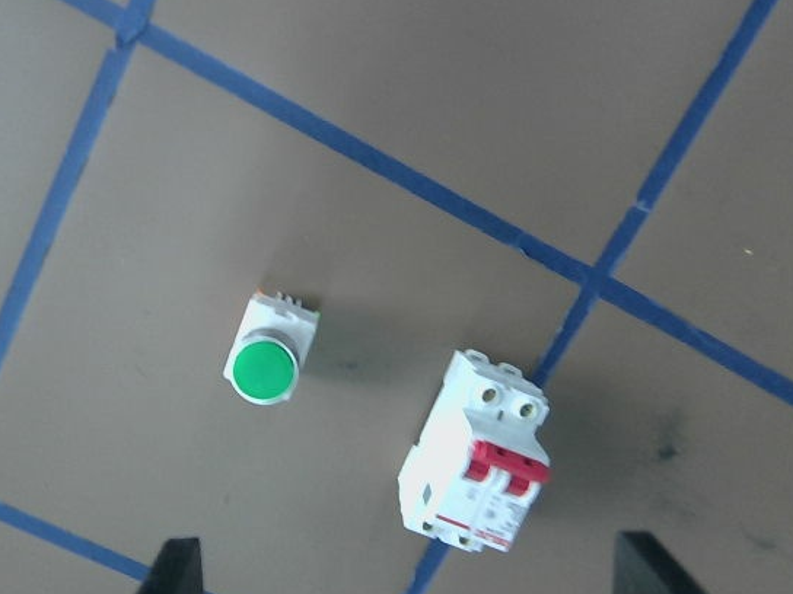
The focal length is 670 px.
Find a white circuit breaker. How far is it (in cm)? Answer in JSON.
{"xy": [470, 481], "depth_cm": 26.7}
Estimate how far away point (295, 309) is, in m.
0.299
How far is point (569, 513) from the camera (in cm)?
34.5
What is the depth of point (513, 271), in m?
0.317
